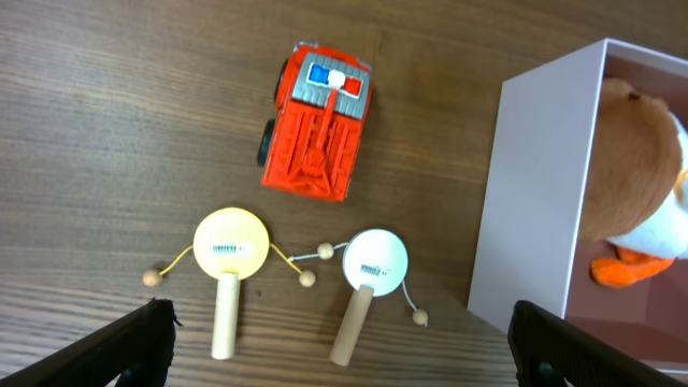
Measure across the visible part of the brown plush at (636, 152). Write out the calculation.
Actual size ≈ 8.9 cm
Edges: (624, 233), (646, 96)
Size in pixels = √((646 - 624)² + (233 - 96)²) = 139 px
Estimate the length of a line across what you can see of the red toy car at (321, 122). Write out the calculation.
Actual size ≈ 4.7 cm
Edges: (277, 112), (361, 132)
Size in pixels = √((361 - 277)² + (132 - 112)²) = 86 px
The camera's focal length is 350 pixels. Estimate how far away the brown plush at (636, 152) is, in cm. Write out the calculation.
Distance from the camera = focal length · actual size / size in pixels = 350 · 8.9 / 139 = 22.4 cm
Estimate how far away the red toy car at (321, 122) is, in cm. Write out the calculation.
Distance from the camera = focal length · actual size / size in pixels = 350 · 4.7 / 86 = 19.1 cm
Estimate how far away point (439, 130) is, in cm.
27.8
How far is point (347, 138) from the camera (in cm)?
19.4
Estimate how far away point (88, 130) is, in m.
0.226
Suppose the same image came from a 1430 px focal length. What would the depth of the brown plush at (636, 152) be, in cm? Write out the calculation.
Distance from the camera = focal length · actual size / size in pixels = 1430 · 8.9 / 139 = 91.6 cm
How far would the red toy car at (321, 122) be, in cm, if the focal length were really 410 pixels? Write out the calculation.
Distance from the camera = focal length · actual size / size in pixels = 410 · 4.7 / 86 = 22.4 cm
